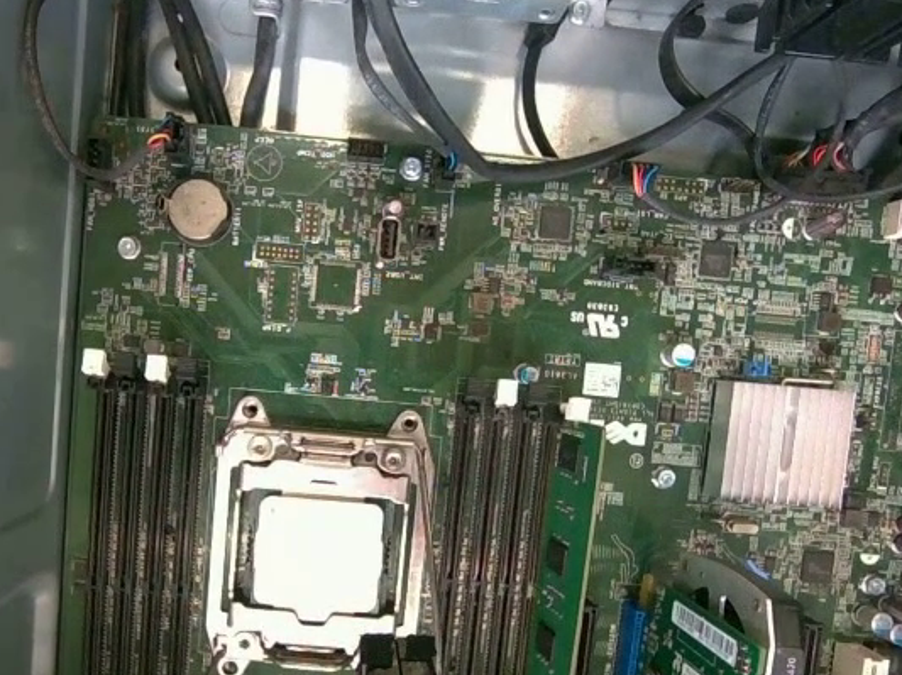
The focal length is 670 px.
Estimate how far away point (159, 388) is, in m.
0.223
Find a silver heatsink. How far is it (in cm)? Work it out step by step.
Pixel: (781, 437)
Edges: (709, 439), (849, 450)
Apparent size = √((849 - 709)² + (450 - 439)²) = 140 px
Actual size ≈ 4.7 cm
Depth = focal length · actual size / apparent size = 670 · 4.7 / 140 = 22.5 cm
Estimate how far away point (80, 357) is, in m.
0.233
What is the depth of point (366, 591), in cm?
23.3
